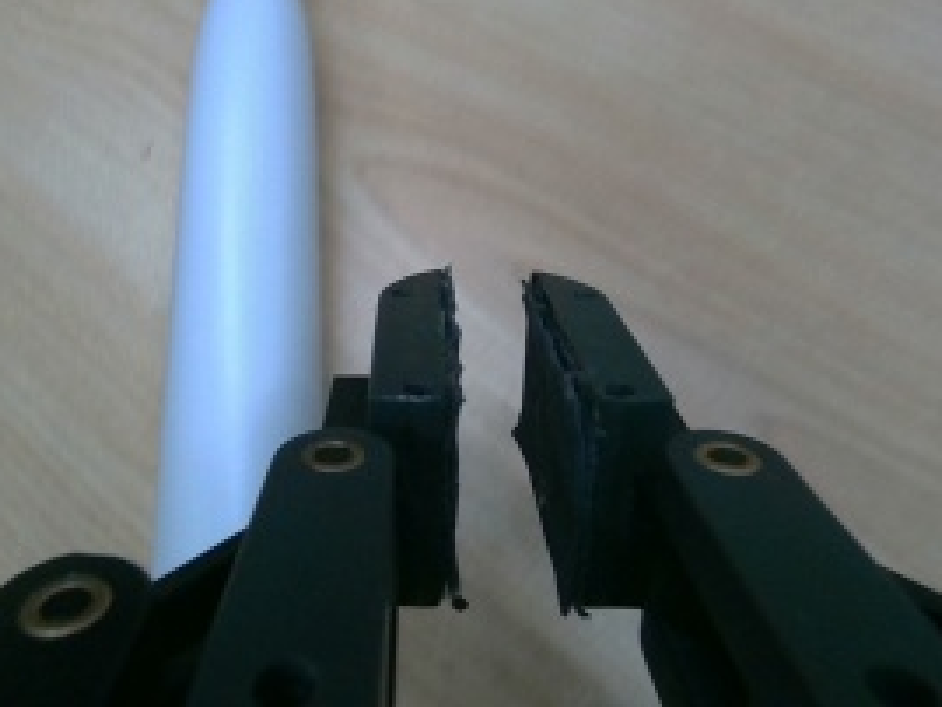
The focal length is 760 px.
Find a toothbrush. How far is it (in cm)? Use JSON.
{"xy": [246, 376], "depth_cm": 12.7}
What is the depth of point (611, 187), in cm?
15.1
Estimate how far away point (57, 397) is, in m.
0.138
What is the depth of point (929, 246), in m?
0.142
